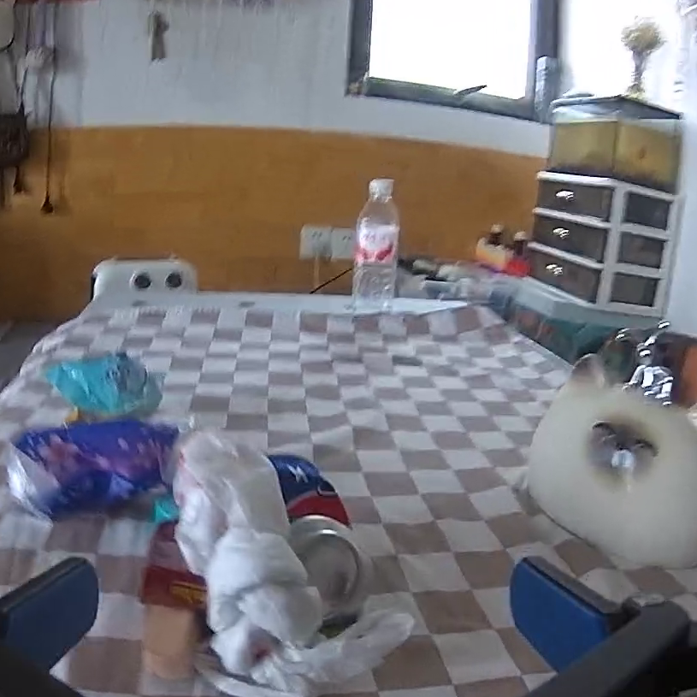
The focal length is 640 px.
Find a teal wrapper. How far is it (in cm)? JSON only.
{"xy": [104, 383], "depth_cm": 50.8}
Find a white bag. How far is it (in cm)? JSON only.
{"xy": [250, 548], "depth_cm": 27.2}
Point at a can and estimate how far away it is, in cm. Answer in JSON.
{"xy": [327, 552], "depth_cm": 31.3}
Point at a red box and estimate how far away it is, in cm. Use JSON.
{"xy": [168, 578], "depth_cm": 29.9}
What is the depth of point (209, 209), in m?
1.614
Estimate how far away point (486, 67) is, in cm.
166.3
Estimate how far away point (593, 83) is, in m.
1.492
